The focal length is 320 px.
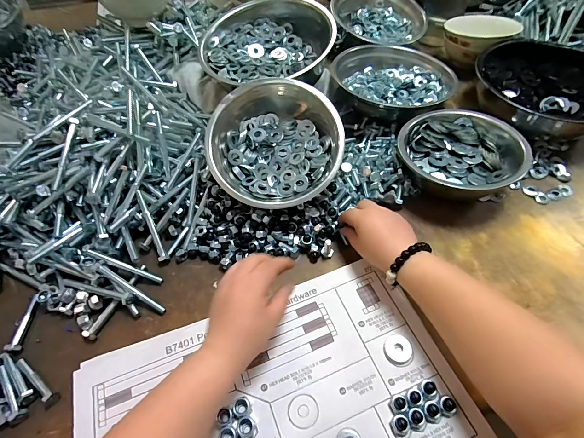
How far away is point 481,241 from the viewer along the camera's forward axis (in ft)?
1.458

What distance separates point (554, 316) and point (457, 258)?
0.396 feet

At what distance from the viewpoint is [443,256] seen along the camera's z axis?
0.434m

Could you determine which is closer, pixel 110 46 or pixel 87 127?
pixel 87 127

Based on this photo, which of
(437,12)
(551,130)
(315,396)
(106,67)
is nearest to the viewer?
(315,396)

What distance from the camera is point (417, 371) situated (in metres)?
0.338

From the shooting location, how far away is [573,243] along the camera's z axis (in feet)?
1.433

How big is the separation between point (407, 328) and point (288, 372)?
144 mm

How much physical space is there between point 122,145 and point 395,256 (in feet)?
1.342

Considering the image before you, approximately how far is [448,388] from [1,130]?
2.398 ft

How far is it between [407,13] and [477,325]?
0.719m

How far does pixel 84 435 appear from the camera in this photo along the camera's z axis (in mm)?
315

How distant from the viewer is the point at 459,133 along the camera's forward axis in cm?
50.6

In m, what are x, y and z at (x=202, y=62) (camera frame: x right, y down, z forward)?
(-0.142, -0.249, 0.505)

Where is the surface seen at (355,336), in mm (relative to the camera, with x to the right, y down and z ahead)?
(73, 134, 363)

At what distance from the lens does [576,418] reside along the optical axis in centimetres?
21.6

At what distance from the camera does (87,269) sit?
40.2 centimetres

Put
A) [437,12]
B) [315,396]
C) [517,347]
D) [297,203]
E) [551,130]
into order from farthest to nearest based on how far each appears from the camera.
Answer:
[437,12] → [551,130] → [297,203] → [315,396] → [517,347]

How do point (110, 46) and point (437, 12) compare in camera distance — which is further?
point (437, 12)

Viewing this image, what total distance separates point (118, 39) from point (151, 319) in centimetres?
51.4

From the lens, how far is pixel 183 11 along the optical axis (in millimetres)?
622

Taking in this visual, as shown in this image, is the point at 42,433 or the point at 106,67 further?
the point at 106,67

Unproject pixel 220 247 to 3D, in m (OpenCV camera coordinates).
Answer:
(-0.100, 0.040, 0.443)
